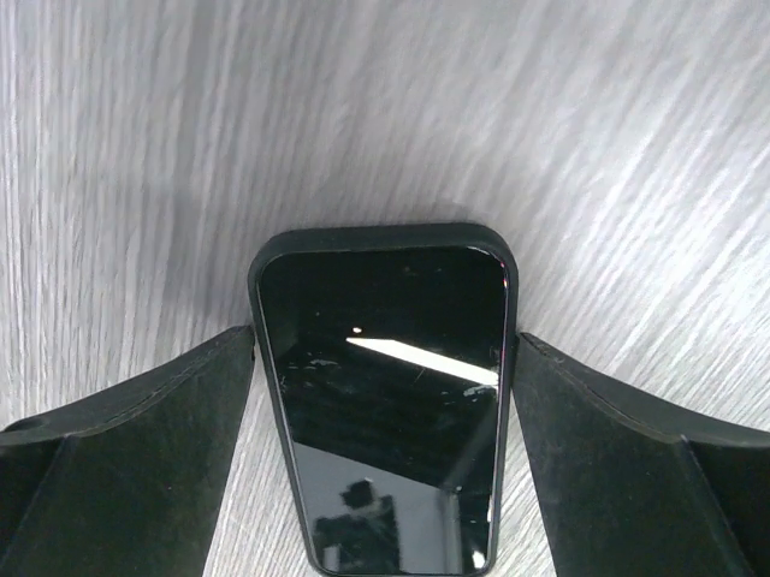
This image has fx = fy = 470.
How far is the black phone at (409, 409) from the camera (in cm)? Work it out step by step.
True span ~ 6.9 cm
Edges: (283, 409), (498, 409)
Span in pixels = 498 - 283 = 215 px
Distance = focal length * true span / span in pixels = 470 * 6.9 / 215 = 15.1 cm
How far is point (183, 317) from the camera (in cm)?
15.6
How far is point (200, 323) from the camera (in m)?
0.156
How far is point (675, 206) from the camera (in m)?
0.131
